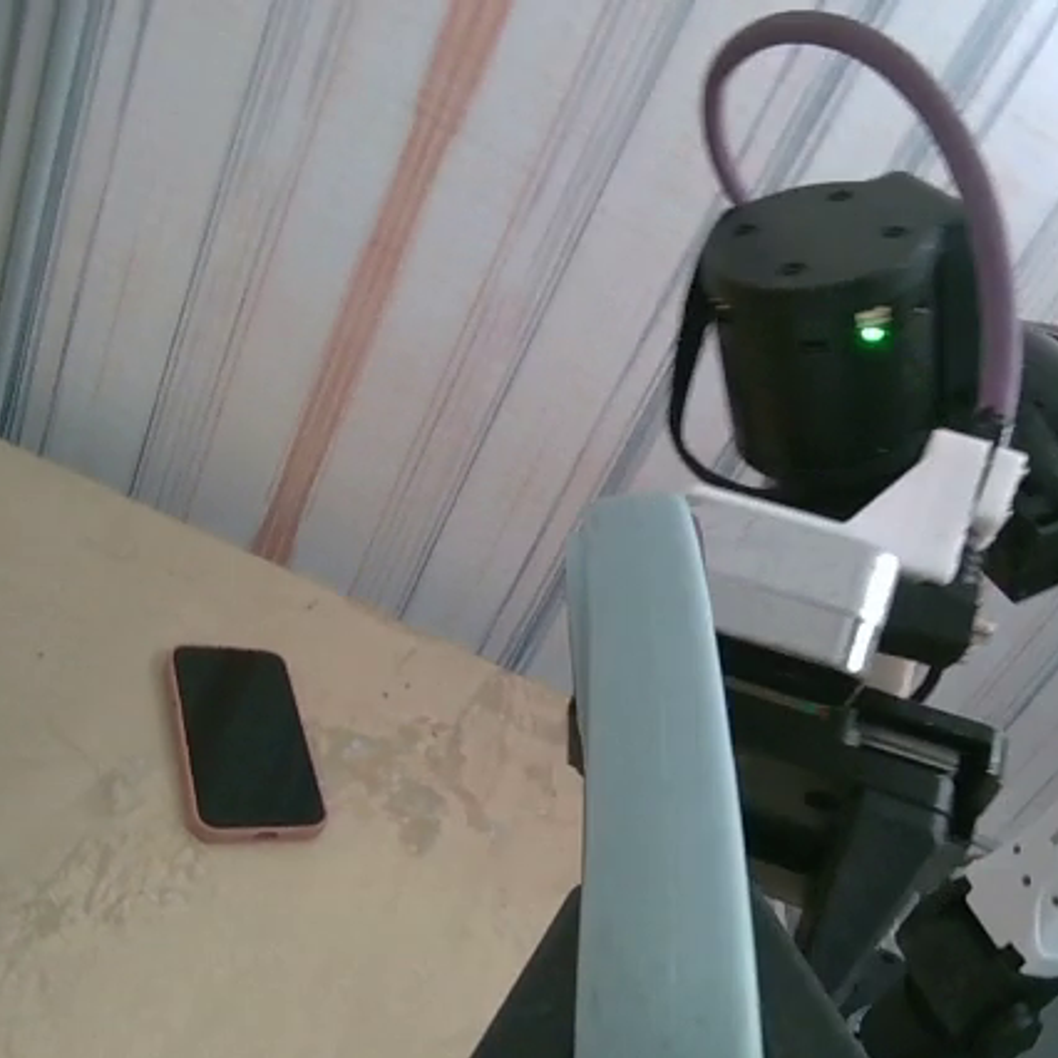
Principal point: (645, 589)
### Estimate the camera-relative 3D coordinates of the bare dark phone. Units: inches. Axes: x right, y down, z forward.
-9.3, 3.6, 22.3

